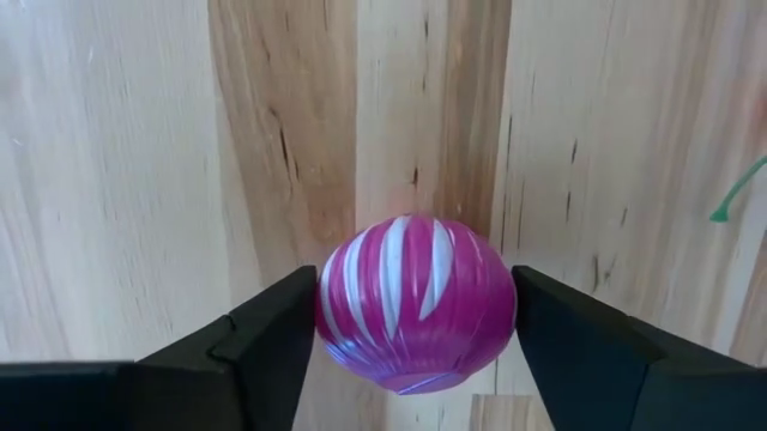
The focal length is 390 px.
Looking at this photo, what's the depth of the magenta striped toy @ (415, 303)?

8.5 cm

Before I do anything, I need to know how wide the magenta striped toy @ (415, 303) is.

4.7 cm

